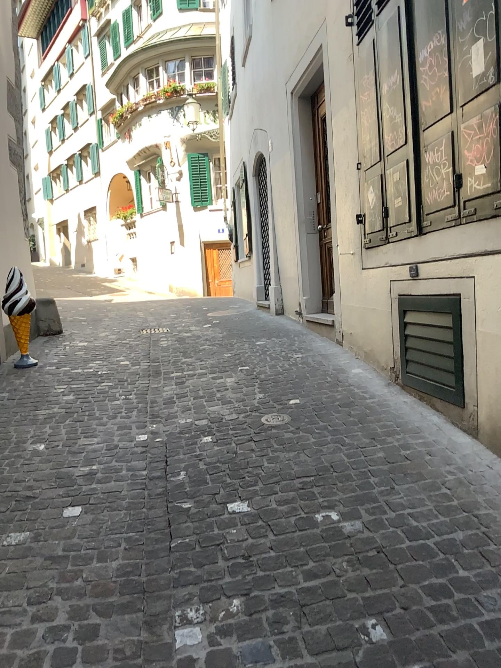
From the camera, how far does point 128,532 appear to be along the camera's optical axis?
240cm

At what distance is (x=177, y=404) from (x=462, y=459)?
2.01m

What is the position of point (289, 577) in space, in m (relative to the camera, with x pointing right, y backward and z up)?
(0.14, -2.03, -0.89)

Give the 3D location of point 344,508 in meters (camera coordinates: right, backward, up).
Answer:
(0.41, -2.44, -0.77)

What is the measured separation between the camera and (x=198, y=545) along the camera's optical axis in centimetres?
228

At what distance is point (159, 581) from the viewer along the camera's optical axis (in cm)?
207

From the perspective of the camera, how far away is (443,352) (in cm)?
332

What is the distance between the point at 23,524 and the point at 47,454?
31.1 inches

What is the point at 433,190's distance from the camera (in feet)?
10.5

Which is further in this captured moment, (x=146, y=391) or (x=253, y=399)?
(x=146, y=391)

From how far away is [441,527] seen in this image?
2.24 m

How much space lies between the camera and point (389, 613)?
180cm

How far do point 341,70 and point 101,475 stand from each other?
3.81 metres

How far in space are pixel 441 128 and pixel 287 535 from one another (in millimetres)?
2251

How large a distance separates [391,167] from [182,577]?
2940mm

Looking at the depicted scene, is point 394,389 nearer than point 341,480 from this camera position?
No

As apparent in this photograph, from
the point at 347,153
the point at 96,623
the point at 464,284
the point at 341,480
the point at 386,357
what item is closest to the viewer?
the point at 96,623

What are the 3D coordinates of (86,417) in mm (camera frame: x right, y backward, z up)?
(-1141, -3842, -589)

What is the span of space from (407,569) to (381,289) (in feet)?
8.37

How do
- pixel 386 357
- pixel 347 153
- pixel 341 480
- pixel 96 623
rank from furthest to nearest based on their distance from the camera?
pixel 347 153 > pixel 386 357 > pixel 341 480 > pixel 96 623

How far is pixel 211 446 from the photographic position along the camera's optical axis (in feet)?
10.7

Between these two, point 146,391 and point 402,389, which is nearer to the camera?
point 402,389

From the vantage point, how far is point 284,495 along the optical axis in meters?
2.60
